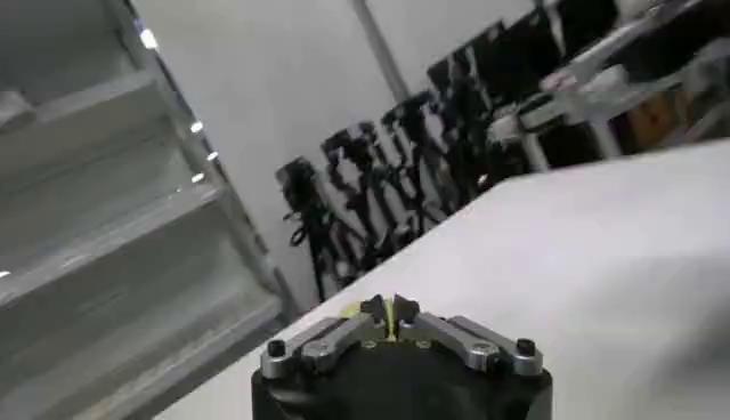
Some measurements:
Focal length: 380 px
- estimated depth of the spot at 278,296: 104.6 cm
- farther-by the spot at 50,146 vs the spot at 440,251: 46.1 cm
- nearest pick (the spot at 691,283, the spot at 48,369): The spot at 691,283
- depth reading for the spot at 157,377: 92.2 cm
- distance from the spot at 50,146 to the spot at 440,251: 112.3 cm
- the spot at 48,369–the spot at 157,377 distance: 48.3 cm
